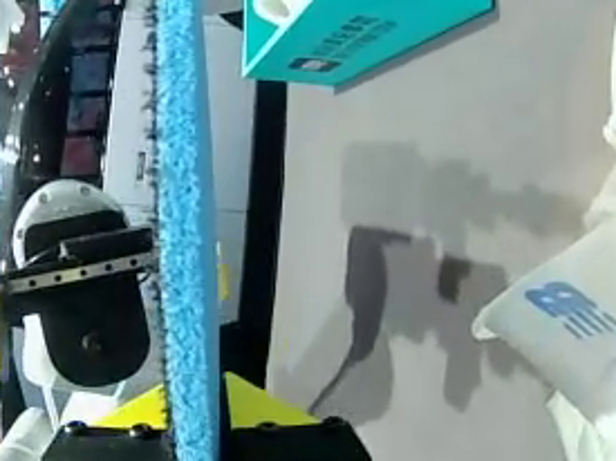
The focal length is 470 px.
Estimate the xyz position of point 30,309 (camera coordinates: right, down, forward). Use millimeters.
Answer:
(-150, 46, 227)

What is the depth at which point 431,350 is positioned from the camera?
1.398ft

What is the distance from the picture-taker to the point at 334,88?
0.68 m

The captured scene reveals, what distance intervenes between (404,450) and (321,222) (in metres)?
0.38

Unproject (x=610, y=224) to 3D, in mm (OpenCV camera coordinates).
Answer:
(101, 0, 134)

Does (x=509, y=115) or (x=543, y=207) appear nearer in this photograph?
(x=543, y=207)

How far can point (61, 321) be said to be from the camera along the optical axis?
0.24 m

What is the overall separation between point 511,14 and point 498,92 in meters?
0.06

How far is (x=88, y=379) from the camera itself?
0.26m

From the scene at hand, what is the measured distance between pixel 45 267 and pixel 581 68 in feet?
1.14

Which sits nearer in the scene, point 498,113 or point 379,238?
point 498,113

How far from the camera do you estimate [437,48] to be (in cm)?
42.4

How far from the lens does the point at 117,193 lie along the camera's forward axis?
235.4 centimetres

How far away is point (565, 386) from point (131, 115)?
253.0cm

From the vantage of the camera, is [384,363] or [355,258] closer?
[384,363]

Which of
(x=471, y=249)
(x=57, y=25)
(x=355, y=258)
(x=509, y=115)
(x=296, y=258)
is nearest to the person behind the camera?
(x=509, y=115)

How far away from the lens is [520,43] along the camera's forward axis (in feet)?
1.03

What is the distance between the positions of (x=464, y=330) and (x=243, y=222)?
2275mm

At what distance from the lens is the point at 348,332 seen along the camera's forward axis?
23.91 inches

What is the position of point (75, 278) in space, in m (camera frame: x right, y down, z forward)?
(-0.123, 0.027, 0.232)

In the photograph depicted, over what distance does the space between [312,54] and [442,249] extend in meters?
0.26

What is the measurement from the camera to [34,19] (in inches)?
215.05

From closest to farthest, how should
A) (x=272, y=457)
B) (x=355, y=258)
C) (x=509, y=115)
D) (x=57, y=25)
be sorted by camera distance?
1. (x=272, y=457)
2. (x=509, y=115)
3. (x=355, y=258)
4. (x=57, y=25)
